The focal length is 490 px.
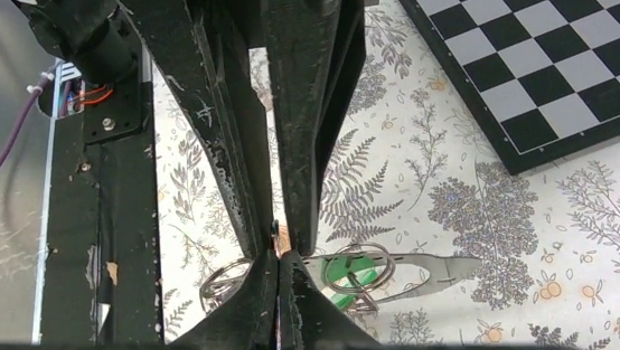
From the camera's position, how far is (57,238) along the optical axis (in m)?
0.479

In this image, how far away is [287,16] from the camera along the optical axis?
0.116 metres

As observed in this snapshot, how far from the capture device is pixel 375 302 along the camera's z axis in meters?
0.399

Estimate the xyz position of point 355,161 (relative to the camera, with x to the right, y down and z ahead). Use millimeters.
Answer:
(42, -12, 467)

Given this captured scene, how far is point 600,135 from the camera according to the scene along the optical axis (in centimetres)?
41.7

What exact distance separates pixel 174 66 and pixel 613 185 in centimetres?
41.1

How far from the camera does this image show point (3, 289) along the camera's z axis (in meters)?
0.462

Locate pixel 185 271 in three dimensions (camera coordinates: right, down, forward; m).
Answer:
(-0.117, 0.090, 0.442)

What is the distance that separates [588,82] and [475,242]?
0.176 meters

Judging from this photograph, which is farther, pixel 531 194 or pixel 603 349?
pixel 531 194

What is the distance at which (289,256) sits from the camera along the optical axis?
0.134m

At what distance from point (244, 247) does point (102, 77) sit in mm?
471

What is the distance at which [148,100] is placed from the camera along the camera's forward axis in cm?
54.7

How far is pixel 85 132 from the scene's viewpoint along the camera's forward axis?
0.536 m

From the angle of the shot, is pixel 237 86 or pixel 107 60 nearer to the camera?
pixel 237 86

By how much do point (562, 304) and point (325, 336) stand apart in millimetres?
359

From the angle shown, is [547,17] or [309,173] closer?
[309,173]

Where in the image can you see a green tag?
[348,267]
